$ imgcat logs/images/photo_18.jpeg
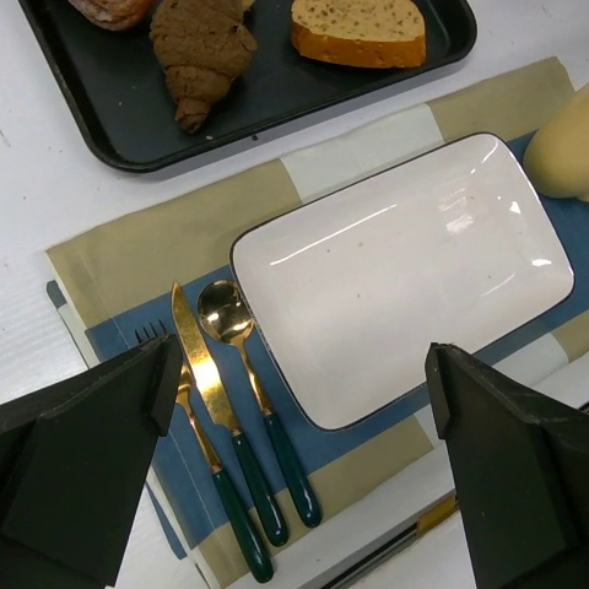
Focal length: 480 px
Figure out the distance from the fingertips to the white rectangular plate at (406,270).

24.2cm

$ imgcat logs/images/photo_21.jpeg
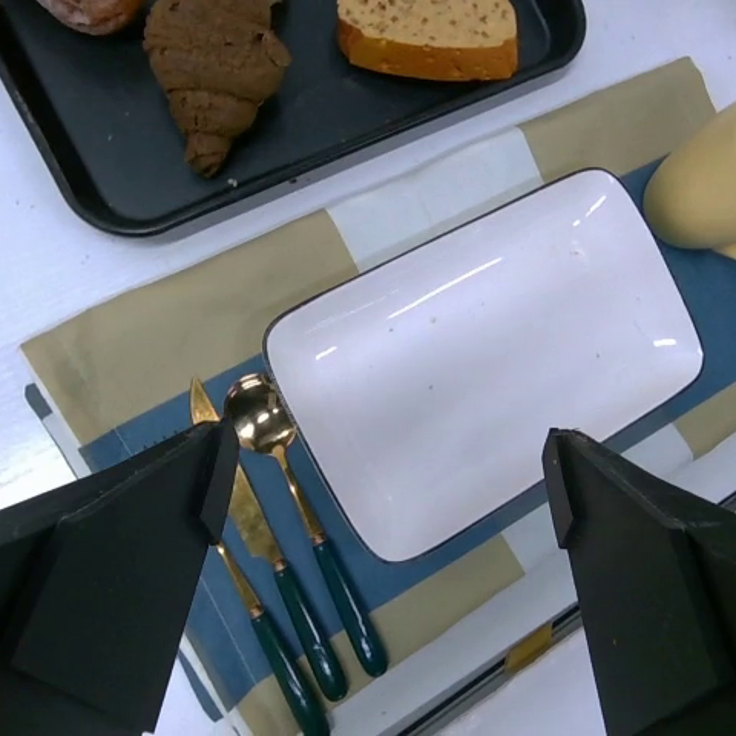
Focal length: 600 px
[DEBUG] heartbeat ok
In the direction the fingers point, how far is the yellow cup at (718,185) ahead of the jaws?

21.6cm

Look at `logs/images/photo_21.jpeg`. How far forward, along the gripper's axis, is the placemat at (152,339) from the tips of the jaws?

13.9cm

